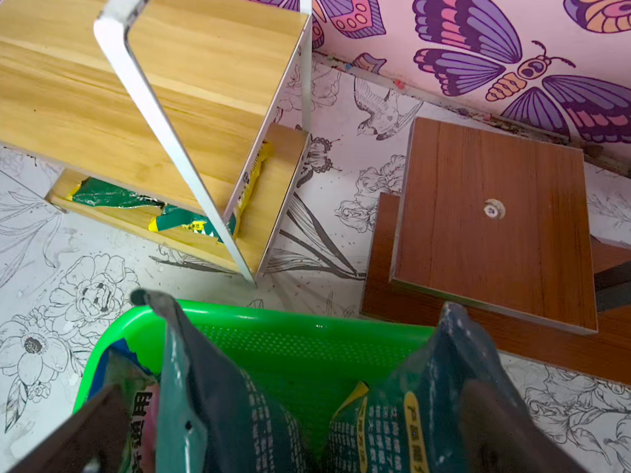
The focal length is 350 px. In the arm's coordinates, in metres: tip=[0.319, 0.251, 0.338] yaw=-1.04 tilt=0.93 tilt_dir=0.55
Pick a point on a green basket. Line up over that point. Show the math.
Green basket: pixel (305, 357)
Going straight down, the gripper lands at: (303, 398)
Error right in the image ≈ 0.003 m
Error up in the image ≈ 0.035 m
Image right, in the arm's axes = (cos(yaw), sin(yaw)) = (cos(-1.04), sin(-1.04)) = (0.506, -0.862)
Image up, in the arm's axes = (-sin(yaw), cos(yaw)) = (0.862, 0.506)
Move = error right × image right + error up × image up = 0.003 × (0.506, -0.862) + 0.035 × (0.862, 0.506) = (0.032, 0.015) m
New position = tip + move = (0.319, 0.251) + (0.032, 0.015) = (0.351, 0.266) m
Length of the move = √(0.032² + 0.015²) = 0.035 m
Lined up before moving (within 0.02 m)? 0.035 ≥ 0.02, so no
